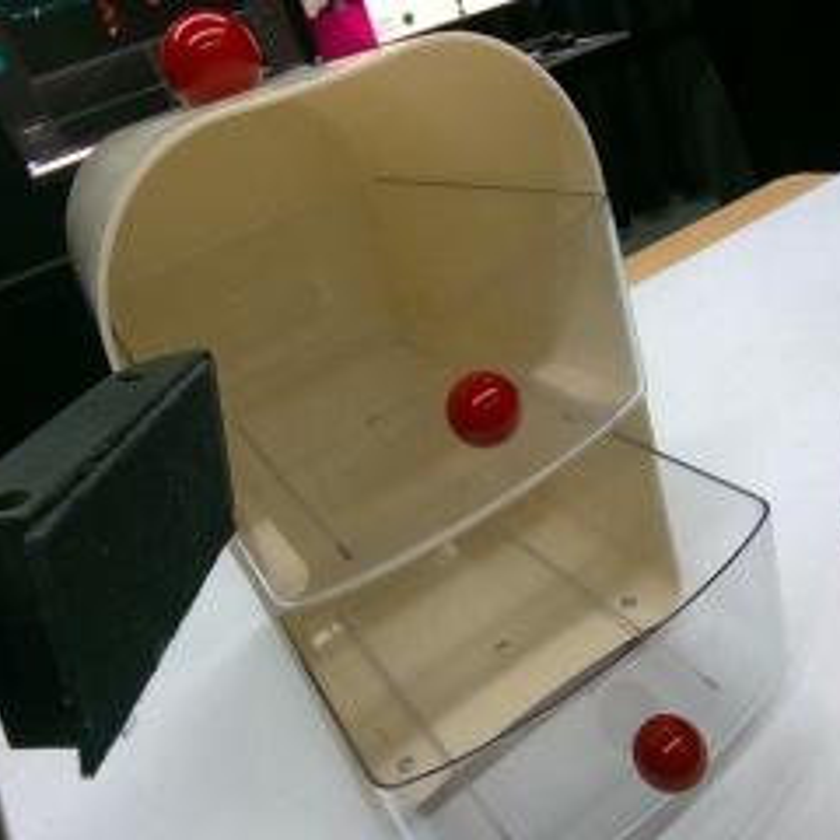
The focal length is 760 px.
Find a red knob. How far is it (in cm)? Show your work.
Location: (673, 750)
Opposite edges: (635, 754), (705, 754)
Apparent size = 705 − 635 = 70 px
Real size ≈ 1.6 cm
Distance = focal length × real size / apparent size = 760 × 1.6 / 70 = 17.4 cm
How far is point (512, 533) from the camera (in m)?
0.326
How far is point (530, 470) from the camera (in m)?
0.204
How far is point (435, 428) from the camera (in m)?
0.185
